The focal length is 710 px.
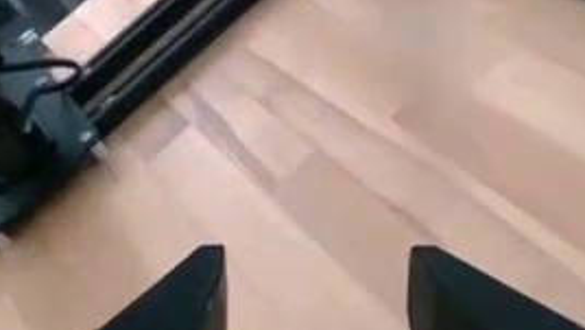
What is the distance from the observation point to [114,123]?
0.585m

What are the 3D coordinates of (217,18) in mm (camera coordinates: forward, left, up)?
(598, 64, 124)

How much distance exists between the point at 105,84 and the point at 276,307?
10.89 inches

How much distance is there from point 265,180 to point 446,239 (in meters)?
0.137

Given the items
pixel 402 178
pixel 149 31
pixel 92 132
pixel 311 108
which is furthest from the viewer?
pixel 149 31

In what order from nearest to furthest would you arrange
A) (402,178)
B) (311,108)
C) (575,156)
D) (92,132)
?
(575,156) → (402,178) → (311,108) → (92,132)

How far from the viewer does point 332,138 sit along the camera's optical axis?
1.612ft

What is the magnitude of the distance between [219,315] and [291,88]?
45.4 centimetres

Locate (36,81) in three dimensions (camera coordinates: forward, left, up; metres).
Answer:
(0.605, 0.223, 0.072)

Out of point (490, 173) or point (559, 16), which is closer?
point (490, 173)

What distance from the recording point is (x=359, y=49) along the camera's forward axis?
53.0cm

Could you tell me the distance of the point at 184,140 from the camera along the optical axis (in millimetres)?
547

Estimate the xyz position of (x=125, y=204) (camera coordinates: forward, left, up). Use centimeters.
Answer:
(53.3, 12.7, -2.9)

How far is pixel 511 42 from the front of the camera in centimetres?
47.9

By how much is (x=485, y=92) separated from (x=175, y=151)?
232 mm

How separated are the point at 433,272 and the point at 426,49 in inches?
16.77

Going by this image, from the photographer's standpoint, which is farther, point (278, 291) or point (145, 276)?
point (145, 276)

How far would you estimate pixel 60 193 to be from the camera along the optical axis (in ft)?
1.865

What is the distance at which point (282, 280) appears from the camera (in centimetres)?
44.3

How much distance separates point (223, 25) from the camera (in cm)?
60.2

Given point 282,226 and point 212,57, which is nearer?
point 282,226

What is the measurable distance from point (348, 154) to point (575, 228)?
0.151 m

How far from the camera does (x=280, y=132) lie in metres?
0.513
